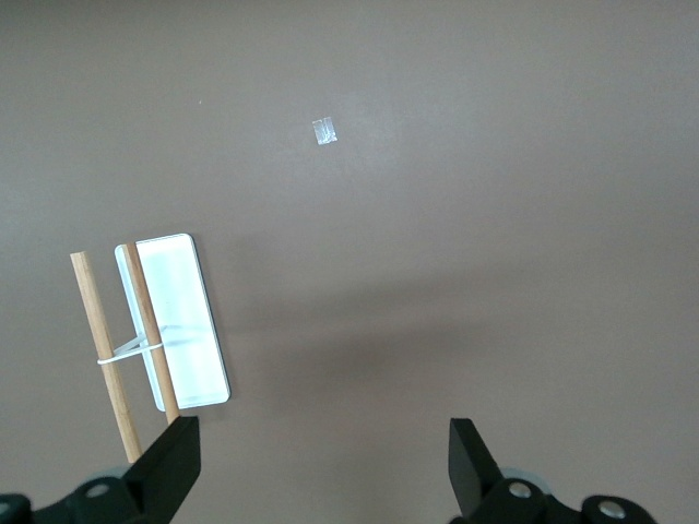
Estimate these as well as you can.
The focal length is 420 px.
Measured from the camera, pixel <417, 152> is 53.3 cm away.
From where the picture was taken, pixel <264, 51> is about 52.1 cm away.
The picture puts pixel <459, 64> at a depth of 51.5 cm.
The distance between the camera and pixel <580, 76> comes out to 51.2 cm.
